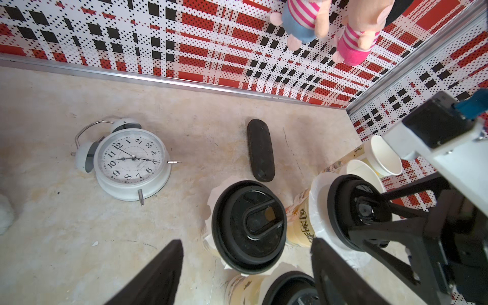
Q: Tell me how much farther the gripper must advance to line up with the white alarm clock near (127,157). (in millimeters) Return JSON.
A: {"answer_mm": 191}
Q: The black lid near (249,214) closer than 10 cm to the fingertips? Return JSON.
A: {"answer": true}
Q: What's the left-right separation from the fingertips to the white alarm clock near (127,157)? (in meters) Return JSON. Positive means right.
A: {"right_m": -0.200}
